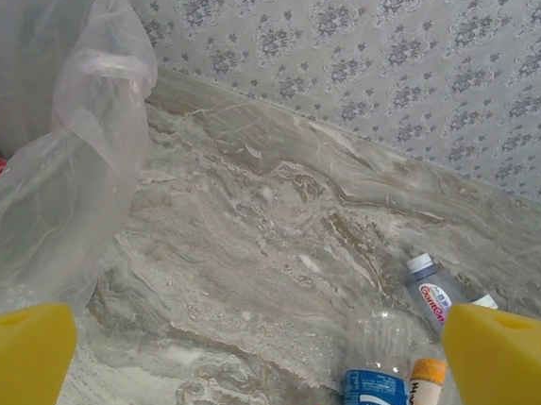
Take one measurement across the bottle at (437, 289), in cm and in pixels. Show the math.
Real span ≈ 6.2 cm
Edges: (417, 302), (454, 279)
Apparent span = √((454 - 417)² + (302 - 279)²) = 44 px
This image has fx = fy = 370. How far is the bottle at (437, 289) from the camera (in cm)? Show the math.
Distance from the camera = focal length × real span / apparent span = 370 × 6.2 / 44 = 52.1 cm
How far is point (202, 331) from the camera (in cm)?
39.8
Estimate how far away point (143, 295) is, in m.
0.396
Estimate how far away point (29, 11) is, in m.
0.234
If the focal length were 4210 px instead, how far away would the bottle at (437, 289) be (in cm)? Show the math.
Distance from the camera = focal length × real span / apparent span = 4210 × 6.2 / 44 = 593.2 cm
